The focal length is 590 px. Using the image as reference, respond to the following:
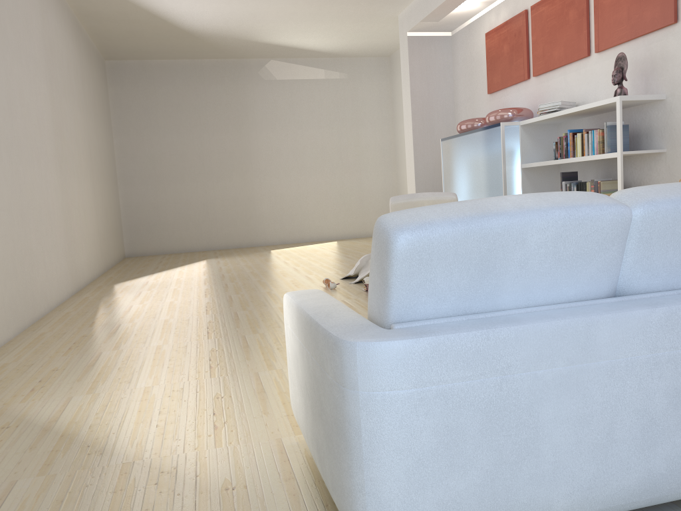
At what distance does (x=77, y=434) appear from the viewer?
237 cm

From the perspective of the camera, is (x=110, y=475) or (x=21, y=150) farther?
(x=21, y=150)

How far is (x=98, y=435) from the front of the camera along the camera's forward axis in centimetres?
235

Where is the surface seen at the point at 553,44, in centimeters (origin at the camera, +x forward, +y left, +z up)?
(643, -233, 230)

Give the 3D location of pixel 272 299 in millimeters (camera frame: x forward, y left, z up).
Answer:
(5306, 607, -392)

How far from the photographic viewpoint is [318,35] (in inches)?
391

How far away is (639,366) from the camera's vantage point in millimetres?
1407

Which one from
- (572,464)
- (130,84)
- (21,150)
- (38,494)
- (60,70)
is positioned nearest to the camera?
(572,464)

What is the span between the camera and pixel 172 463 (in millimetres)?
2048

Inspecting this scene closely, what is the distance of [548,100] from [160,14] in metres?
5.40

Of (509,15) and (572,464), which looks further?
(509,15)

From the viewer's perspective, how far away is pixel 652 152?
16.6 ft

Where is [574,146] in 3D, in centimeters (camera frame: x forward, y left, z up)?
(569, -226, 105)

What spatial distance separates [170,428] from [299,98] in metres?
9.87

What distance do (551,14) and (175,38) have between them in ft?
19.4

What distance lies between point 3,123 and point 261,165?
6987mm

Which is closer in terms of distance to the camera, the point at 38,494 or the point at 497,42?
the point at 38,494

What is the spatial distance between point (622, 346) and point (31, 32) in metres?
6.08

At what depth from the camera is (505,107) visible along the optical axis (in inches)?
299

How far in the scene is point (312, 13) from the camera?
8724 mm

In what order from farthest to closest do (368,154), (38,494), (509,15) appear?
(368,154)
(509,15)
(38,494)

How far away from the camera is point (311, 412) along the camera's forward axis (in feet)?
5.50

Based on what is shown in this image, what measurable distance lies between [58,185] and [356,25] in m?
5.50
